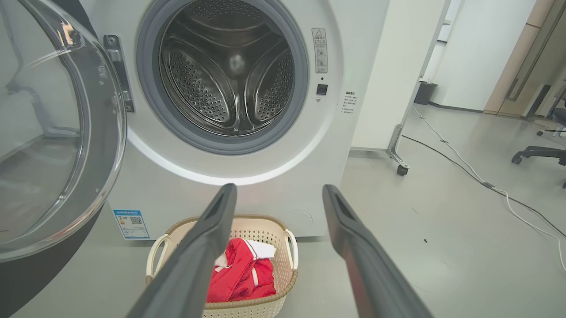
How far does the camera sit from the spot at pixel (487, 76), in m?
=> approx. 2.806 m
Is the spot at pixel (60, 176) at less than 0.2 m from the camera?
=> no
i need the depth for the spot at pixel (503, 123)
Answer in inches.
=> approx. 104.9 in
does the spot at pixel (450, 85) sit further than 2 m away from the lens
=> yes
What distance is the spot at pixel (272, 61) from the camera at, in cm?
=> approx. 49.1 cm
